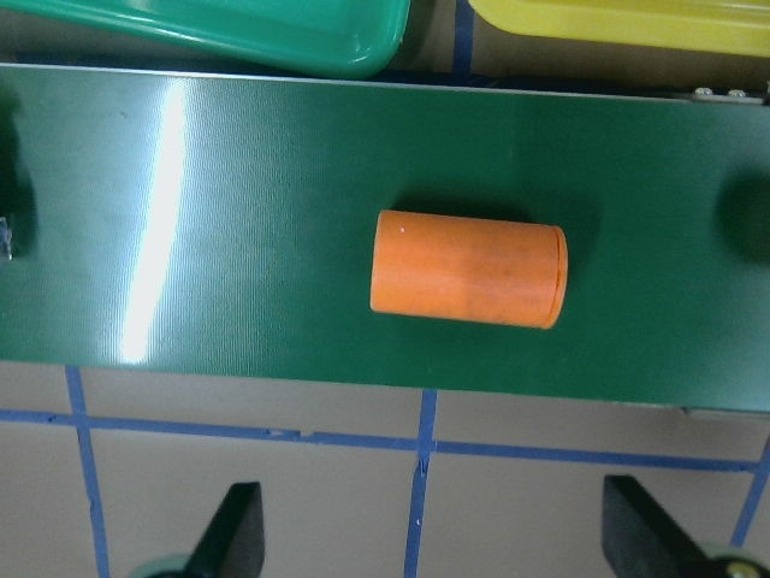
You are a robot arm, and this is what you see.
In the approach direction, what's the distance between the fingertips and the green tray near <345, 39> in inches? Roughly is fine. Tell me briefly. It's 6 inches.
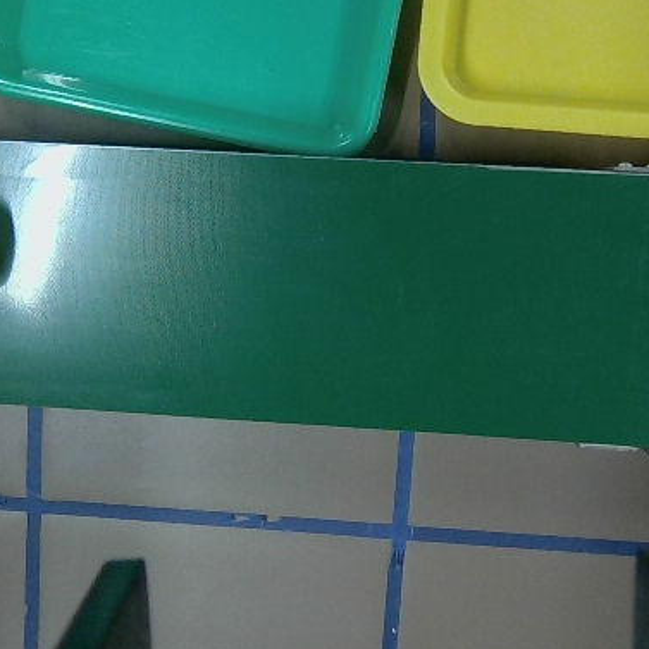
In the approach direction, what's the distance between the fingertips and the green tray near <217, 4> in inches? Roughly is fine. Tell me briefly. It's 14 inches.
